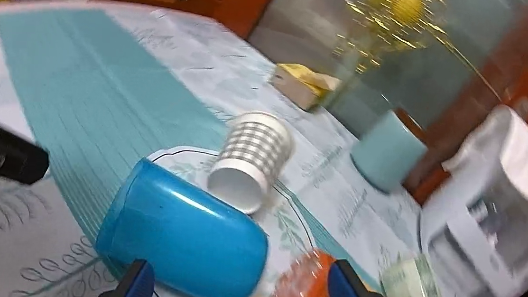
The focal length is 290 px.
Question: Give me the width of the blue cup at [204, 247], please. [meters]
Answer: 0.063m

